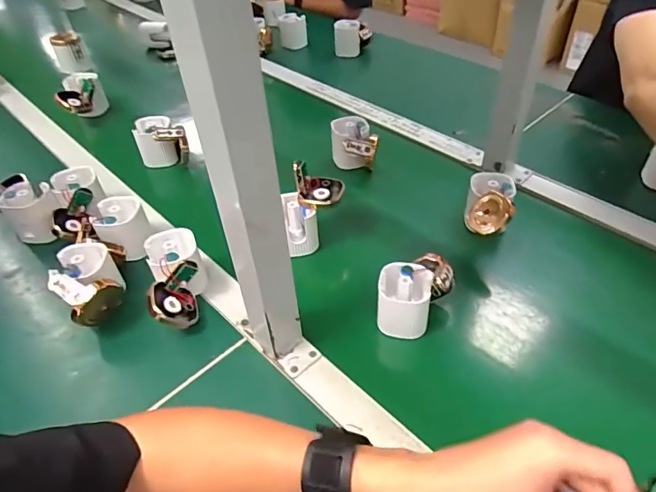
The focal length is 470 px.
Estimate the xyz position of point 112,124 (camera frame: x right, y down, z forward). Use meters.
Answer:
(-0.423, -0.240, 0.939)

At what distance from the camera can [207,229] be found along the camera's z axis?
0.91 metres

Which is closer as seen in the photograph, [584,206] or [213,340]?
[213,340]

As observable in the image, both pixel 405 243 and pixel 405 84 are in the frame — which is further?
pixel 405 84

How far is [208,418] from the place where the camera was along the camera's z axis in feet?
1.19

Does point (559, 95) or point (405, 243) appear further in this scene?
point (559, 95)

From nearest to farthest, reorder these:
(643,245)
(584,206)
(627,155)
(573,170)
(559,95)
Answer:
(643,245) → (584,206) → (627,155) → (573,170) → (559,95)

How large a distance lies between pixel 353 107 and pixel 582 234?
1.660ft

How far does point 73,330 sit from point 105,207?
0.69 meters

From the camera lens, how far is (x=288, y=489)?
318 millimetres

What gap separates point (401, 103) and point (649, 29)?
65.5 centimetres

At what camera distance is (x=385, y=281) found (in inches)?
19.06

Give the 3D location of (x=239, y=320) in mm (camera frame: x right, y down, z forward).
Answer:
(-98, 83, 529)

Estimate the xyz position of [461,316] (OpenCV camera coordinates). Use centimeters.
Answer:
(15.4, 8.1, 53.0)

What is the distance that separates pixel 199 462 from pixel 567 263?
46.3 centimetres

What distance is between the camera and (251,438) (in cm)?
34.2

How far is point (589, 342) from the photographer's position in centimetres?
51.0

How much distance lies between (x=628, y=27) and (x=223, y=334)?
66.4 cm

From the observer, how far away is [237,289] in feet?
1.86

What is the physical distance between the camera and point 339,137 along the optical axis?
0.72 m

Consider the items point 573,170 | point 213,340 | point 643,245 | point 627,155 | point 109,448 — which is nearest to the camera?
point 109,448

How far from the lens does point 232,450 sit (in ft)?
1.11

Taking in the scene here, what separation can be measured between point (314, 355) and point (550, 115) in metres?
0.67
